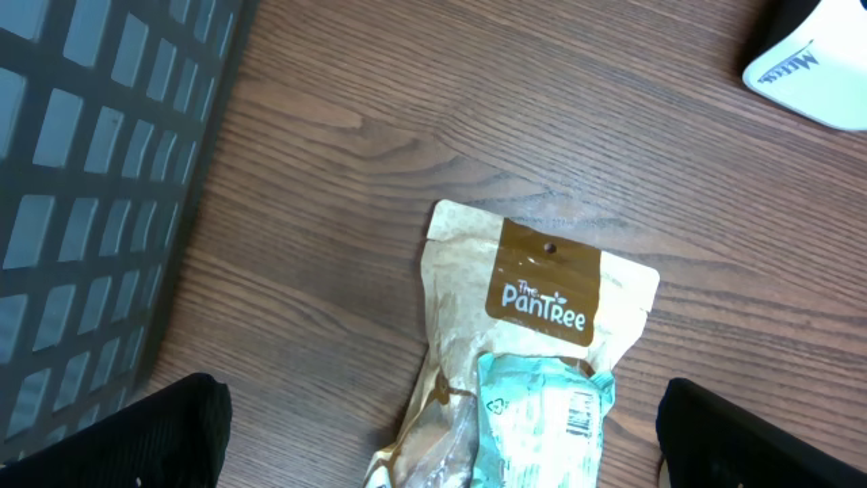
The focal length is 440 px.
- Cropping away the half of the image with the barcode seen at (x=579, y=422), which half would be kept, left or right?
- Left.
- Would an arrow drawn from the gripper pointing away from the barcode aim to the right or left?
- Left.
